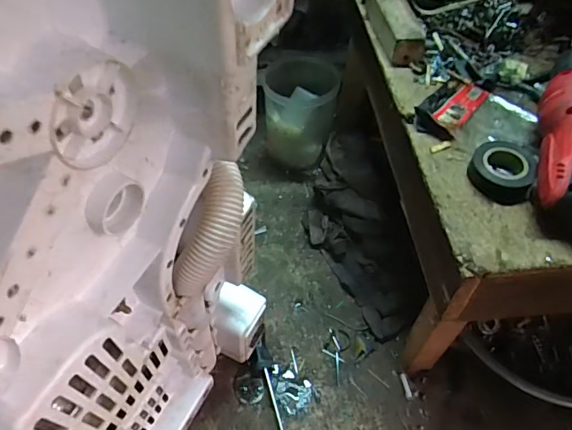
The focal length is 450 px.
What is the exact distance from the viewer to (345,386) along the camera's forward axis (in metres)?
0.646

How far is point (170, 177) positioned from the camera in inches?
12.51

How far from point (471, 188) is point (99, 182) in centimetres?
34.4

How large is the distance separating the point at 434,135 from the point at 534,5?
268 millimetres

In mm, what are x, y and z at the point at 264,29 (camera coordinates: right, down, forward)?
(-11, -90, 220)

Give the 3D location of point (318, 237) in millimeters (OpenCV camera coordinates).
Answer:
(56, 40, 782)

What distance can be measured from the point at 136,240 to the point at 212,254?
0.198 feet

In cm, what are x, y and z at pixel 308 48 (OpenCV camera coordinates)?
(5.0, -37.6, 103.1)

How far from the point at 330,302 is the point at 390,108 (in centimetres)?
33.5

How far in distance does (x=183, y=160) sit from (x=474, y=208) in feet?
0.912

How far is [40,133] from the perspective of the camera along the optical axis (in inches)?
7.02

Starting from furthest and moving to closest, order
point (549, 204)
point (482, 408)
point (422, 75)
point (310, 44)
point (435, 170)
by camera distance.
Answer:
point (310, 44), point (482, 408), point (422, 75), point (435, 170), point (549, 204)

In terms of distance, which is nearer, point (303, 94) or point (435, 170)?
point (435, 170)

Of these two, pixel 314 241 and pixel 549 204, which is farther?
pixel 314 241

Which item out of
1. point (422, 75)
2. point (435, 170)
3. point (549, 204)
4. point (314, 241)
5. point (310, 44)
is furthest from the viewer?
point (310, 44)

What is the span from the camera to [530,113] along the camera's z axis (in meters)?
0.505

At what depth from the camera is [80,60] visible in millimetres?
186

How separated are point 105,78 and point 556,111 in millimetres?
415

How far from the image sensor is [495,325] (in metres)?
0.591

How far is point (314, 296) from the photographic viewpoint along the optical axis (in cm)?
73.8

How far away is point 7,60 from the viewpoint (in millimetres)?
178

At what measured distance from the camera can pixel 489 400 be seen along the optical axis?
0.630 meters

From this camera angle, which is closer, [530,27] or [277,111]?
[530,27]
